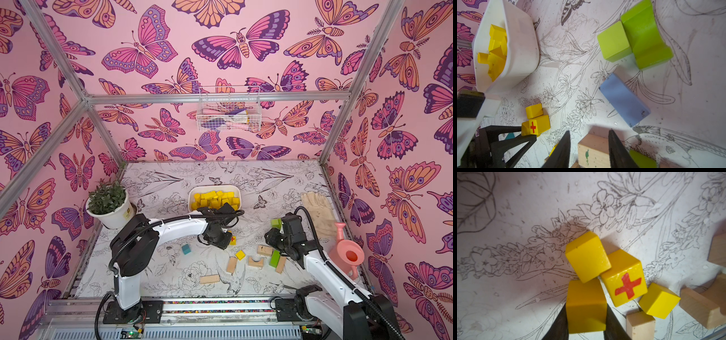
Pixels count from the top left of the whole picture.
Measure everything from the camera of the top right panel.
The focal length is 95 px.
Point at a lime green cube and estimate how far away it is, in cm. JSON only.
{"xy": [614, 42], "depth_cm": 10.4}
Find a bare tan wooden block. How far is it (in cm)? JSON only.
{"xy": [593, 151], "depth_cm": 12.2}
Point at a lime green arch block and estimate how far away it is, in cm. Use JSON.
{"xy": [646, 36], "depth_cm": 10.2}
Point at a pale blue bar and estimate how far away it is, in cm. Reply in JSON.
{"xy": [624, 100], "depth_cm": 11.5}
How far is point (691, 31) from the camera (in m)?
0.095
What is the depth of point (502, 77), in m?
0.178
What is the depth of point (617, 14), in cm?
13.1
